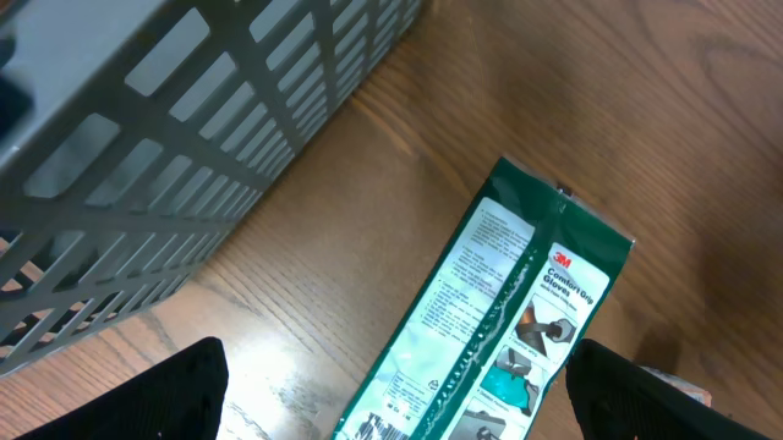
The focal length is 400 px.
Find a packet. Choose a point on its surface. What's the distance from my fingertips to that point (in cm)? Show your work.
Where the fingertips would meet: pixel (390, 361), depth ≈ 9.5 cm
Packet: pixel (520, 280), depth ≈ 32.7 cm
Forward = object depth − fingertip depth = 32.7 − 9.5 = 23.2 cm
Right of the fingertips ≈ 10.5 cm
Down from the fingertips ≈ 1.5 cm
Straight-line distance = √(forward² + right² + down²) = √(23.2² + 10.5² + 1.5²) = 25.5 cm
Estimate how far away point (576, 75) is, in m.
0.361
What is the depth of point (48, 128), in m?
0.086
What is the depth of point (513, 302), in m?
0.324
